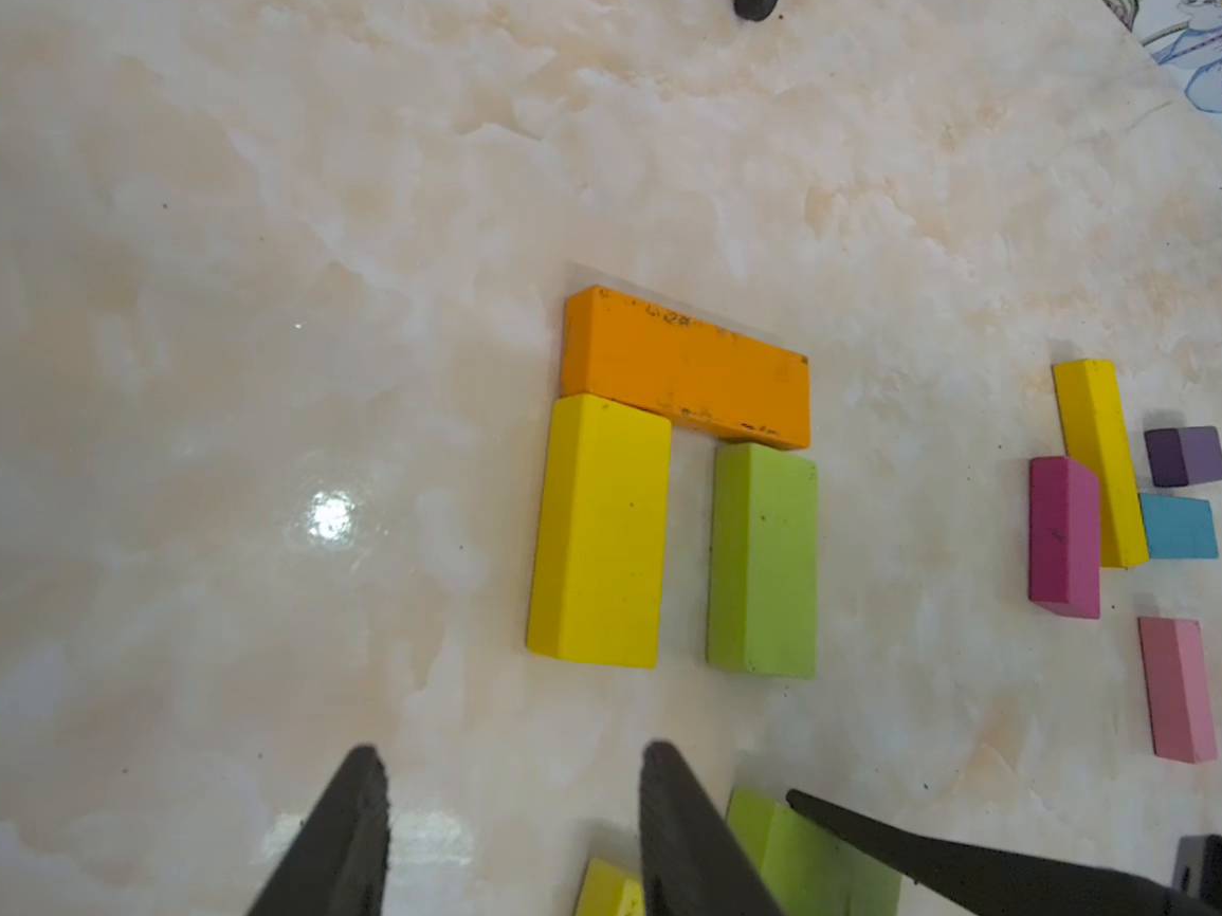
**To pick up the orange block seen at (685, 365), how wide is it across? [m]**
0.030 m

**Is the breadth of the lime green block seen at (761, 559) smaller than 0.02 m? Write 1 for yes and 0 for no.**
0

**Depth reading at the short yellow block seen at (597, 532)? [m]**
0.174 m

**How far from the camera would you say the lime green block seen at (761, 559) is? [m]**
0.201 m

